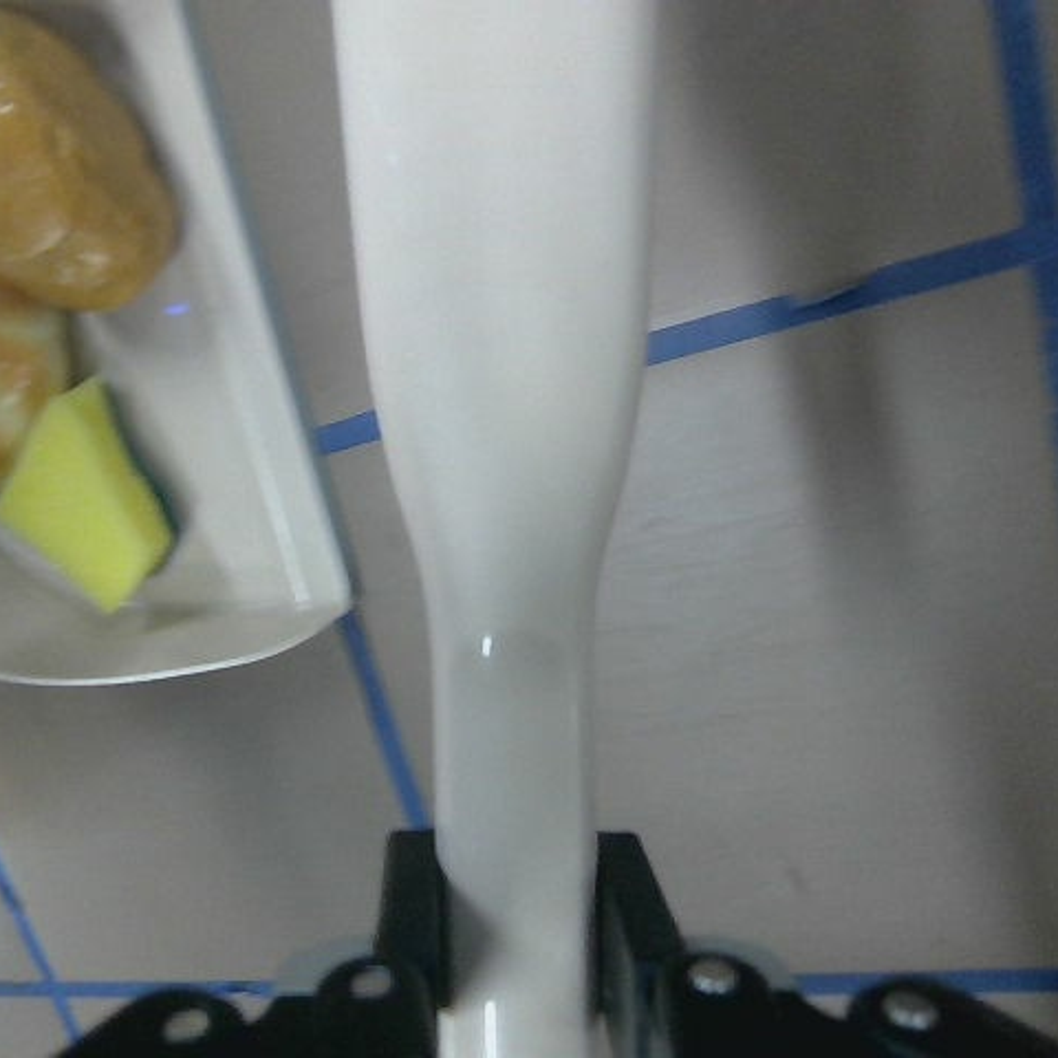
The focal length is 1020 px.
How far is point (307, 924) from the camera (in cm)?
43.9
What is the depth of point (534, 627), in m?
0.13
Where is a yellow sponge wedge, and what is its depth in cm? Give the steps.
Position in the image: (76, 497)
Opposite edges: (30, 434), (166, 552)
Span in the image = √((166 - 30)² + (552 - 434)²) = 180 px
Real span ≈ 6.4 cm
Distance from the camera = focal length · real span / span in the image = 1020 · 6.4 / 180 = 36.3 cm
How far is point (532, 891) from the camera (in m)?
0.13
